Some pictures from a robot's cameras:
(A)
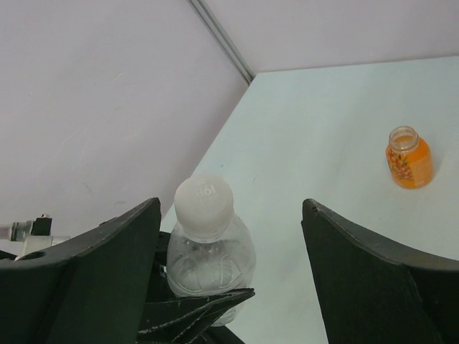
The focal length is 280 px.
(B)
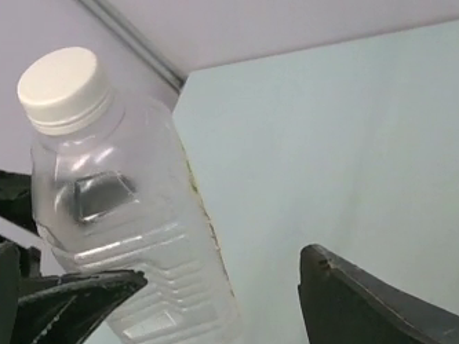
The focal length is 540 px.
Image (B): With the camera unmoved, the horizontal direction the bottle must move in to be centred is right.
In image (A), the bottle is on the right.
